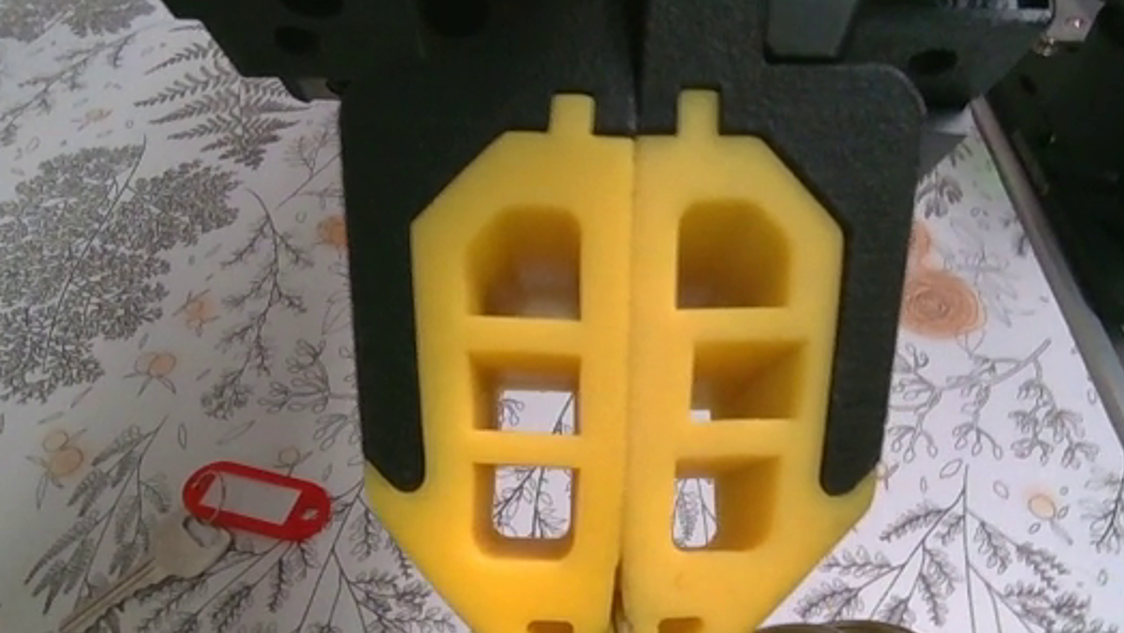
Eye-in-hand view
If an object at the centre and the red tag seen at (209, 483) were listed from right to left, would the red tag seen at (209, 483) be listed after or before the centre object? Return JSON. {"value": "after"}
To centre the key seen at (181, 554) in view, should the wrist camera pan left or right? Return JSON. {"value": "left"}
